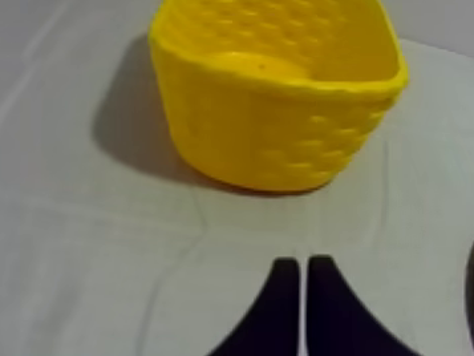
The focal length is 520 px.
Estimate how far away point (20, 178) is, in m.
0.36
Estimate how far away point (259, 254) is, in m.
0.36
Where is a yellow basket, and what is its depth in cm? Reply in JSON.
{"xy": [328, 68], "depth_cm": 52.2}
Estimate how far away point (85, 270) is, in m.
0.32
